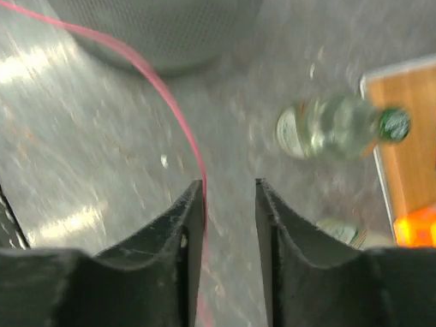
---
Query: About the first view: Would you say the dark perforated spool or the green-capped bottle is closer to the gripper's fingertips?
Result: The green-capped bottle.
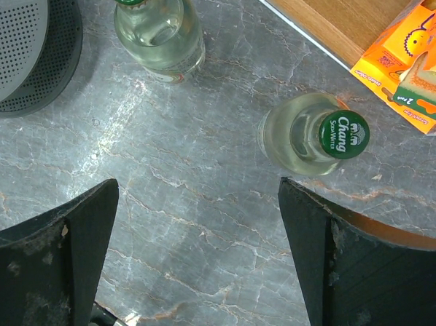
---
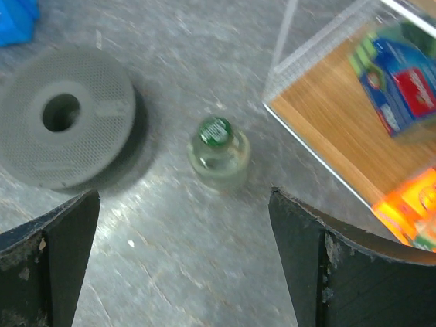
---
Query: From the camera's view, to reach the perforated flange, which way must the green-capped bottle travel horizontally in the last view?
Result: Left.
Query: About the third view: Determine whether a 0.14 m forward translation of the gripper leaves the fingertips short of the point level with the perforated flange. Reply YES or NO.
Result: YES.
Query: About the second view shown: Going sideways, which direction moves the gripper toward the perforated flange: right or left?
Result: Left.
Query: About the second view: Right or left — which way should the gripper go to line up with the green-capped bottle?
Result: Left.
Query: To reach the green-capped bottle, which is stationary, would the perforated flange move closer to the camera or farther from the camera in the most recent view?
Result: Closer.
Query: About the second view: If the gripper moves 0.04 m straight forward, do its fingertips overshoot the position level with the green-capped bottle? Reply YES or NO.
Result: NO.
